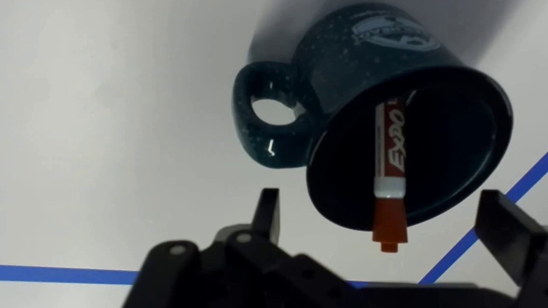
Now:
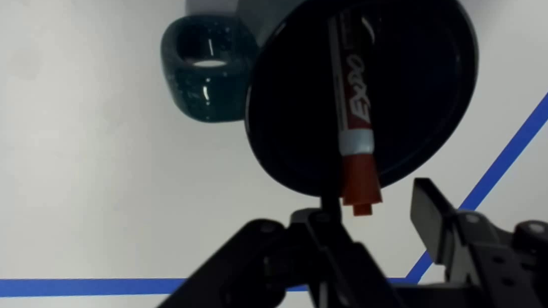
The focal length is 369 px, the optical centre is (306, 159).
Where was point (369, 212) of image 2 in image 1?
[395, 250]
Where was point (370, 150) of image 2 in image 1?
[401, 195]
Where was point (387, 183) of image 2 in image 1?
[413, 220]
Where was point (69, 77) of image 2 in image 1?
[144, 105]
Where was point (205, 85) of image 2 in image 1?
[271, 137]
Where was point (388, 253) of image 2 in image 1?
[399, 259]
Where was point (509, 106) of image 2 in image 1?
[526, 141]
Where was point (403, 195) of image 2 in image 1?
hidden
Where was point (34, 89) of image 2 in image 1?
[114, 113]
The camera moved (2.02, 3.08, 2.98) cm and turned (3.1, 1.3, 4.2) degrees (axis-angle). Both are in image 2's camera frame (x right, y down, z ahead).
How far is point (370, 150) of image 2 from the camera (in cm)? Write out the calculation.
In image 1: (401, 195)
Lens distortion: small
With the camera's turn undone = (401, 195) rotated by (-3.1, -1.3, -4.2) degrees = (396, 208)
Disparity in y = 208 - 150 = 58 px
Pixels from centre = 208 - 159 = 49 px
Depth = (focal length * move down - pixels from centre * move ahead) / disparity = (369 * 3.08 - 49 * 2.98) / 58 = (1136.52 - 146.02) / 58 = 990.5 / 58 = 17.1 cm
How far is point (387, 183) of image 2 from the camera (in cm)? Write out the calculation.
In image 1: (413, 220)
Lens distortion: small
With the camera's turn undone = (413, 220) rotated by (-3.1, -1.3, -4.2) degrees = (410, 232)
Disparity in y = 232 - 183 = 49 px
Pixels from centre = 232 - 159 = 73 px
Depth = (focal length * move down - pixels from centre * move ahead) / disparity = (369 * 3.08 - 73 * 2.98) / 49 = (1136.52 - 217.54) / 49 = 918.98 / 49 = 18.8 cm
